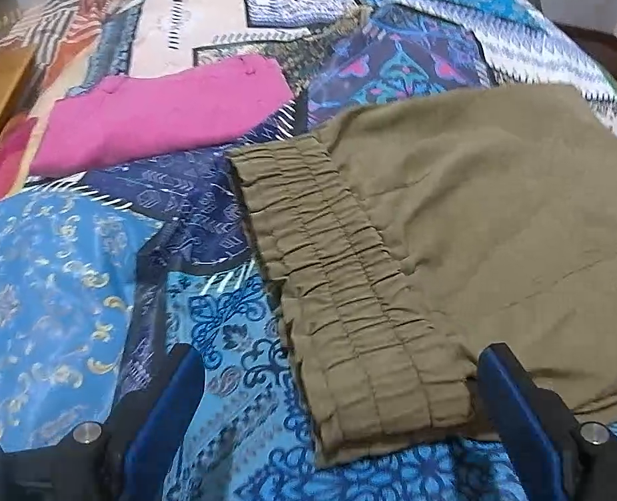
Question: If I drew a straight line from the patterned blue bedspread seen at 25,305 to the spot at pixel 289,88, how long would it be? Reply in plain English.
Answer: The direct distance between the patterned blue bedspread seen at 25,305 and the spot at pixel 289,88 works out to 0.305 meters.

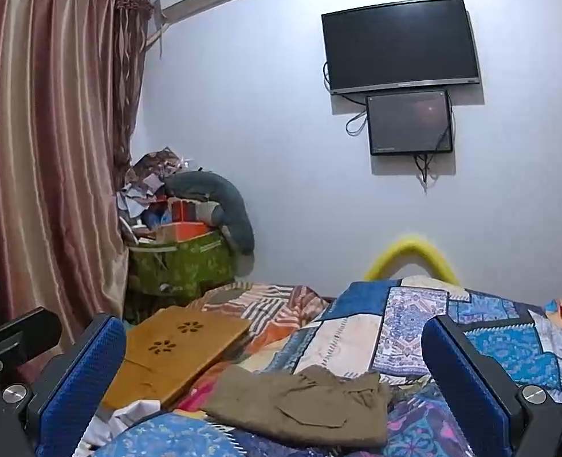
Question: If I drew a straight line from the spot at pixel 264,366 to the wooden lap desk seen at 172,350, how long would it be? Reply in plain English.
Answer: The direct distance between the spot at pixel 264,366 and the wooden lap desk seen at 172,350 works out to 0.276 meters.

